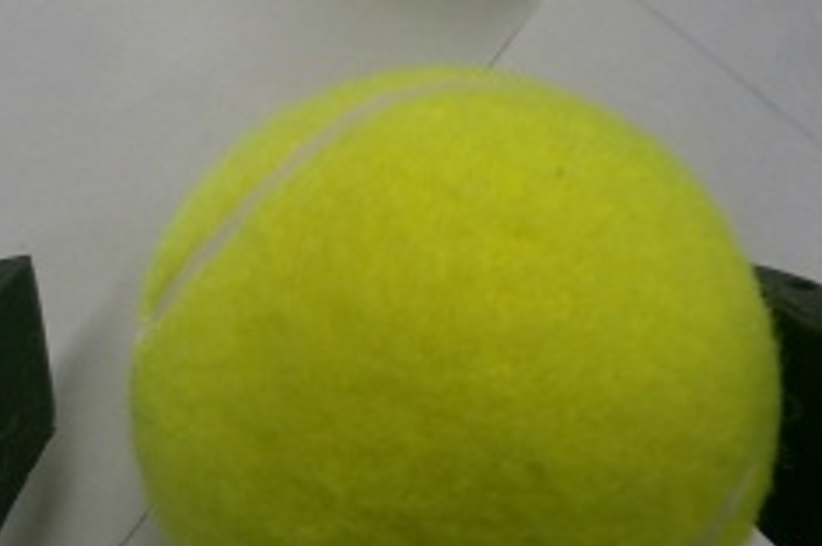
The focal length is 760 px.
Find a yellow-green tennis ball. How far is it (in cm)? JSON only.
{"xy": [456, 390], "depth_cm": 5.4}
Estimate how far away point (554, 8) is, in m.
0.140
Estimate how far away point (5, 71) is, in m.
0.118
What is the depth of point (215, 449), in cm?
6.1
